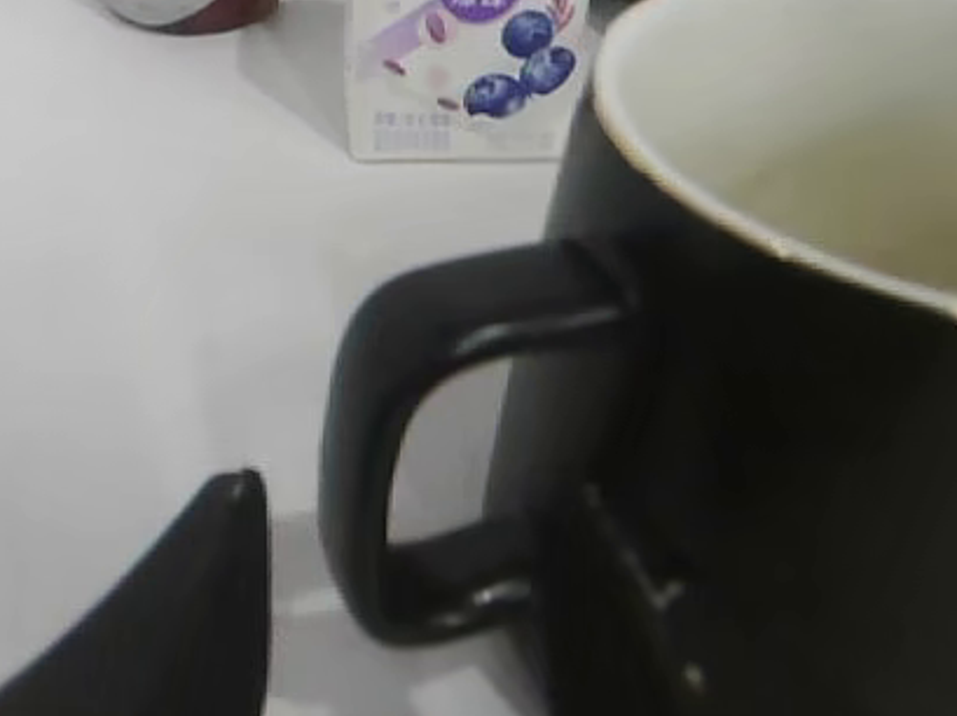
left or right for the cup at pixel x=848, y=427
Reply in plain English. Easy: right.
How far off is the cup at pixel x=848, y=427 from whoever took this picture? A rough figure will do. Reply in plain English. Somewhere near 11cm.
